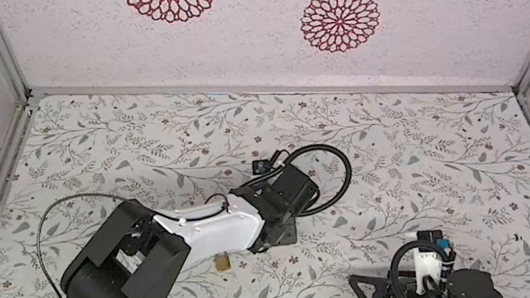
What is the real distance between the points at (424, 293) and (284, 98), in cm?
59.6
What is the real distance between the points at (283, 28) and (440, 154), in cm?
43.3
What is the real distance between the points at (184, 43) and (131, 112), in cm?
19.6
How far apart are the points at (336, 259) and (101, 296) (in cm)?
53.6
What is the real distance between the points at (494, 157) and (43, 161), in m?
0.947
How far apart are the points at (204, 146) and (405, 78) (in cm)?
51.6
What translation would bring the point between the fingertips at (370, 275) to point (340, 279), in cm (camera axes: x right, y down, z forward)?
-3.6, 2.8, 7.9
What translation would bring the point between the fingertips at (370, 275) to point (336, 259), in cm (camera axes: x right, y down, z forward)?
-4.0, -0.3, 10.0
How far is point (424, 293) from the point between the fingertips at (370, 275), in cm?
12.3
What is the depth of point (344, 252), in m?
0.974
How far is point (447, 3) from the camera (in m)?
1.113
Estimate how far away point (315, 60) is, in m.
1.233
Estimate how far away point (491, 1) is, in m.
1.114
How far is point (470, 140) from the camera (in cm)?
115.0
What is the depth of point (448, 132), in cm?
116.3
